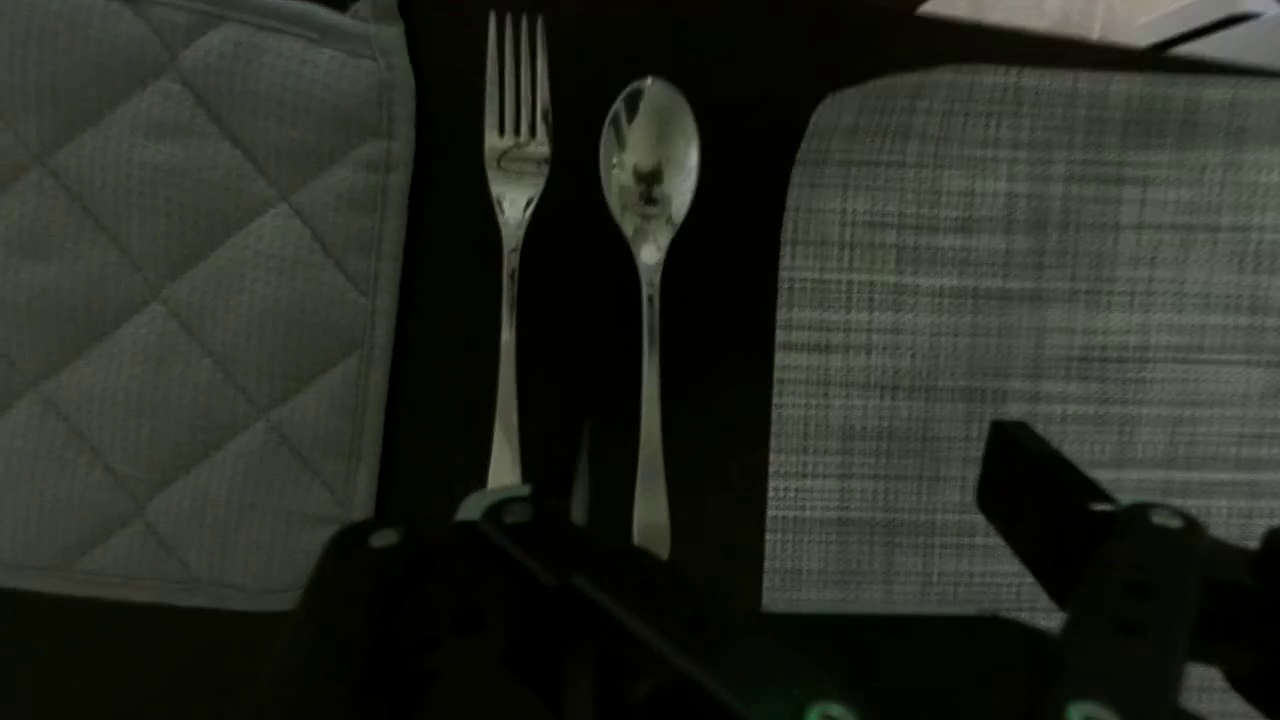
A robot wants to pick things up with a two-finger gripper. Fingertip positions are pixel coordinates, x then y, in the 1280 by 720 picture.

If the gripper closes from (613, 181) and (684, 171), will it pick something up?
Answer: No

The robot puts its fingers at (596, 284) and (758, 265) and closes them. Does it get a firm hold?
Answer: No

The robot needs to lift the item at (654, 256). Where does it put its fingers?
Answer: [[568, 181], [725, 183]]

